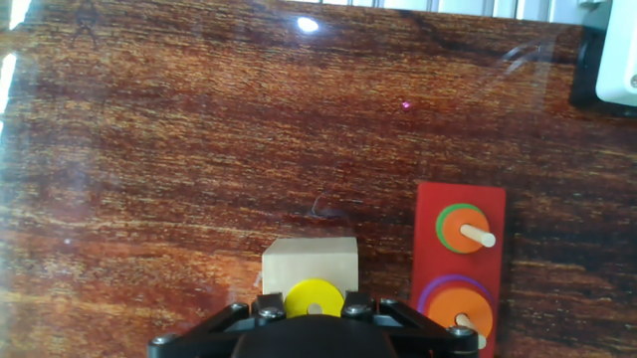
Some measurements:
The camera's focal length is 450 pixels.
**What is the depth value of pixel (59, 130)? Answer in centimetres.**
It's about 34.2 centimetres away.

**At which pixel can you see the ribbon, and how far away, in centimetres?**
I can't spot any ribbon.

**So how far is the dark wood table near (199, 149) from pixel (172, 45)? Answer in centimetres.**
Just about 8.1 centimetres.

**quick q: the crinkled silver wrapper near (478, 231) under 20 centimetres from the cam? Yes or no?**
This image doesn't seem to have a crinkled silver wrapper in it.

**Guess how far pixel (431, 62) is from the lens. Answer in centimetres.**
33.0 centimetres.

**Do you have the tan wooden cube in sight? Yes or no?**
yes

